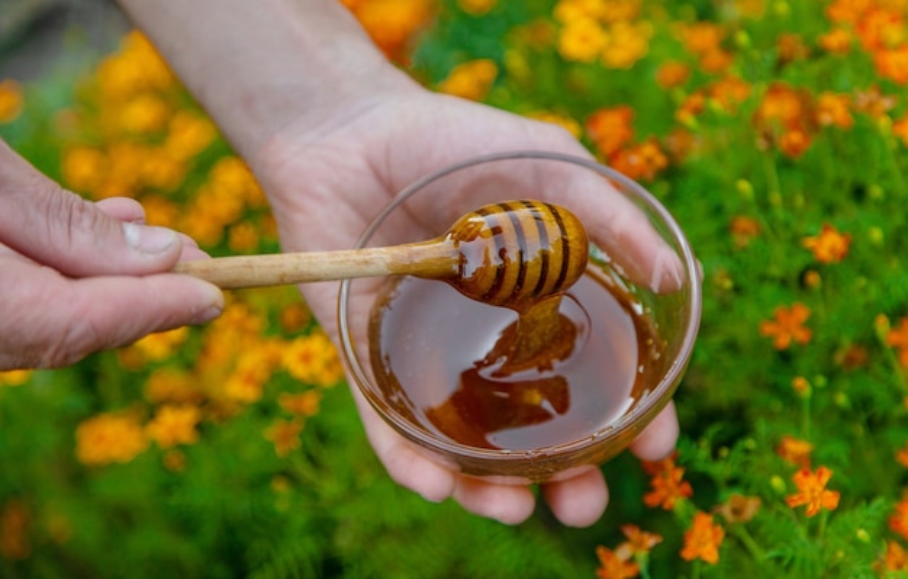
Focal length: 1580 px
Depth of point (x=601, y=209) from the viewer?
Approximately 49.4 cm.
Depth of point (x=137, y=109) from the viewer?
Approximately 74.4 cm.
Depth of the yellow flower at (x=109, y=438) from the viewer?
Approximately 61.3 cm.
